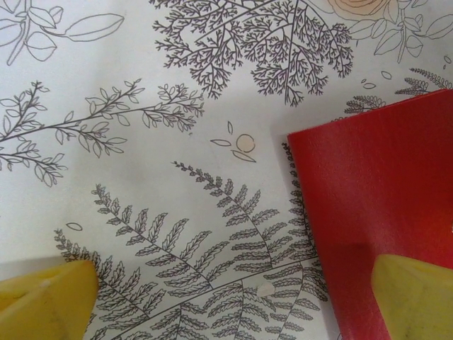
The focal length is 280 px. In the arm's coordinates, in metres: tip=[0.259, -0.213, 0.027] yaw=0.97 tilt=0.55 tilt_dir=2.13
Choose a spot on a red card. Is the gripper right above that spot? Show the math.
Red card: pixel (375, 169)
Spot straight below the gripper: (226, 261)
Error right in the picture ≈ 0.054 m
Error up in the picture ≈ 0.034 m
Picture right, in the arm's axes = (cos(yaw), sin(yaw)) = (cos(0.97), sin(0.97)) = (0.565, 0.825)
Picture up, in the arm's axes = (-sin(yaw), cos(yaw)) = (-0.825, 0.565)
Move = error right × picture right + error up × picture up = 0.054 × (0.565, 0.825) + 0.034 × (-0.825, 0.565) = (0.002, 0.064) m
Goal = tip + move = (0.259, -0.213) + (0.002, 0.064) = (0.261, -0.149) m
Distance to move = √(0.002² + 0.064²) = 0.064 m
Lined up (within 0.02 m)? 0.064 ≥ 0.02, so no
